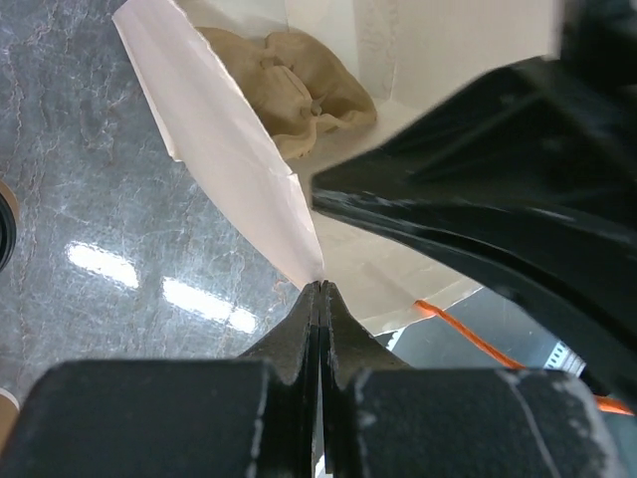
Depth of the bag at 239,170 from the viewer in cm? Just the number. 14.5
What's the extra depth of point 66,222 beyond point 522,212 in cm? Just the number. 23.5
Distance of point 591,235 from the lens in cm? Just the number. 7.5
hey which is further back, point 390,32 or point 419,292 point 390,32
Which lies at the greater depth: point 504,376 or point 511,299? point 511,299
